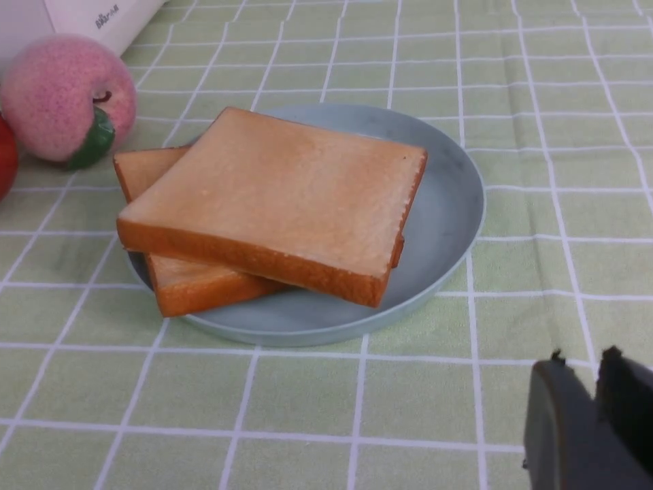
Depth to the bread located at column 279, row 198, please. 11.4 inches
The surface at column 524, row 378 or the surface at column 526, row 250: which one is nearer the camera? The surface at column 524, row 378
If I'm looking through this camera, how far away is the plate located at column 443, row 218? 12.8 inches
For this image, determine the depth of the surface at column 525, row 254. 12.1 inches
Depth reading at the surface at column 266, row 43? 20.3 inches
